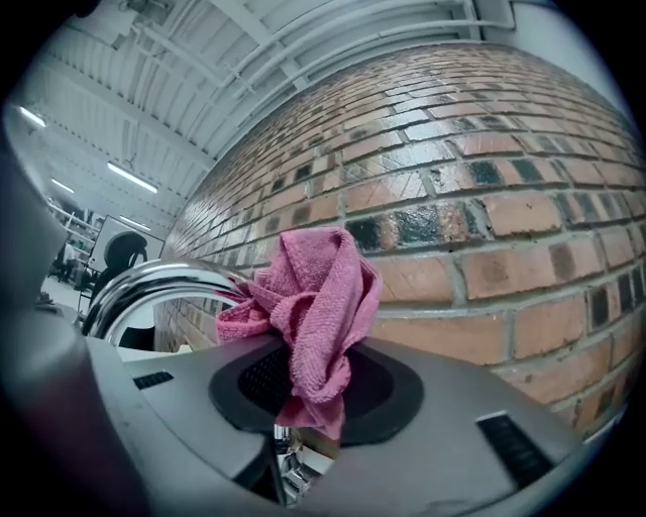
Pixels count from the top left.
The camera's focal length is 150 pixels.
Which of the point at (243, 174) and the point at (382, 335) is the camera farther from? -> the point at (243, 174)
Which of the point at (435, 197) and the point at (285, 222) is the camera farther from? -> the point at (285, 222)
Which of the point at (449, 221) and the point at (265, 123) is the camera farther from? -> the point at (265, 123)
Let me know the depth of the point at (392, 162). [mm] -> 199mm
